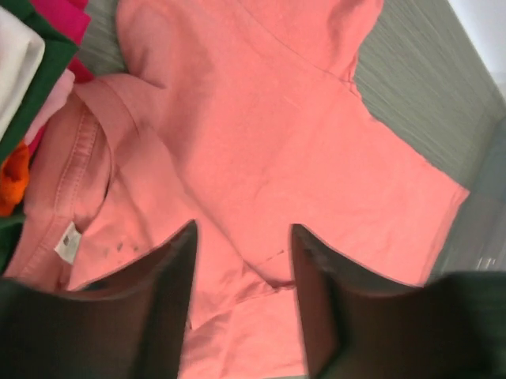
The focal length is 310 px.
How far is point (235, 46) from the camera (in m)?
0.244
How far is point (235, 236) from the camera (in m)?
0.293
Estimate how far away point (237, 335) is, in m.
0.330
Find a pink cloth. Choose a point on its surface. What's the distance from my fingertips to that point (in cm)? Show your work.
Where the fingertips would meet: at (246, 229), depth ≈ 14.9 cm
Pink cloth: at (55, 102), depth ≈ 15.9 cm
Forward = object depth - fingertip depth = 15.9 - 14.9 = 1.0 cm
Right of the fingertips ≈ -9.9 cm
Down from the fingertips ≈ -6.4 cm
Straight-line distance = sqrt(forward^2 + right^2 + down^2) = sqrt(1.0^2 + (-9.9)^2 + (-6.4)^2) = 11.8 cm
